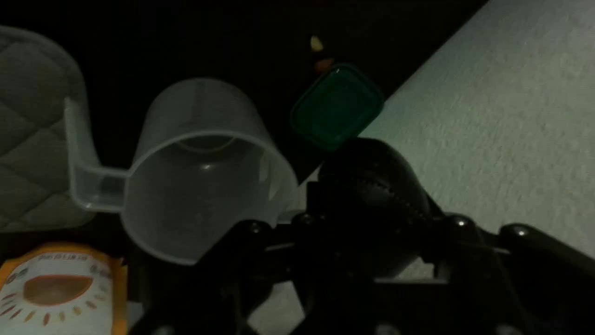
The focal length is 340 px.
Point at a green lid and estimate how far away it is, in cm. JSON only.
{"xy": [337, 107], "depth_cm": 37.0}
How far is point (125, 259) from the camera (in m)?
0.43
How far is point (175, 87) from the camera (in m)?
0.29
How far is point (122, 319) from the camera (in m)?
0.38
